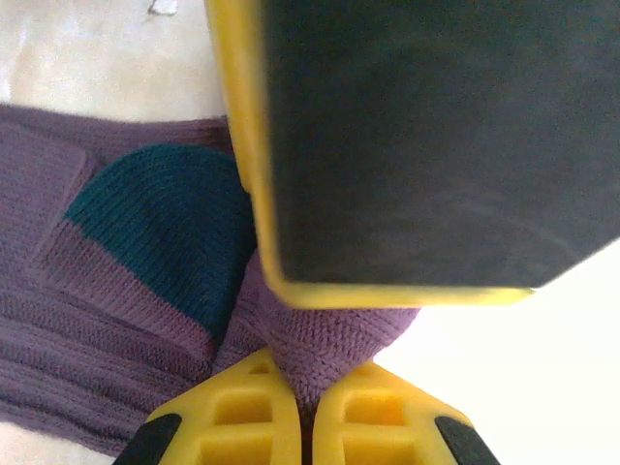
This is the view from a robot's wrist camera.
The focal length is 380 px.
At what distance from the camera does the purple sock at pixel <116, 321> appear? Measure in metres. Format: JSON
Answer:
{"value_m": 0.097}
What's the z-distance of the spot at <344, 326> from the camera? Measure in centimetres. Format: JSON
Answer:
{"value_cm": 7.1}
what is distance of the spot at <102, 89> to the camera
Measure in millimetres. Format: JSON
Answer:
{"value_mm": 109}
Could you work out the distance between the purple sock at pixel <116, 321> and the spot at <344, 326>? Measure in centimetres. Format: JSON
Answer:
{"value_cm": 6.2}
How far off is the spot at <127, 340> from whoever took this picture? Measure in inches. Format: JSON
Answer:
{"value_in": 3.9}
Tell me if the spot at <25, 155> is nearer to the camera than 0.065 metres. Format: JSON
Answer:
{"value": false}
